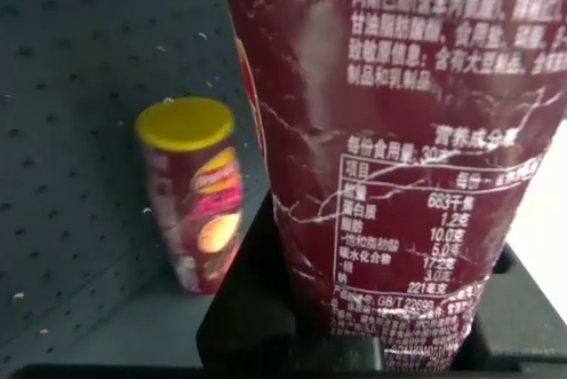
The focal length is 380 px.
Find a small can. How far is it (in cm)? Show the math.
Pixel: (185, 126)
Edge pixels: (151, 202), (242, 190)
Size in pixels = √((242 − 151)² + (202 − 190)²) = 92 px
Real size ≈ 8.0 cm
Depth = focal length × real size ÷ size in pixels = 380 × 8.0 ÷ 92 = 33.0 cm
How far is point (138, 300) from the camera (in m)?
0.399
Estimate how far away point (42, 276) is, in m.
0.310
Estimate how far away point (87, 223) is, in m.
0.330
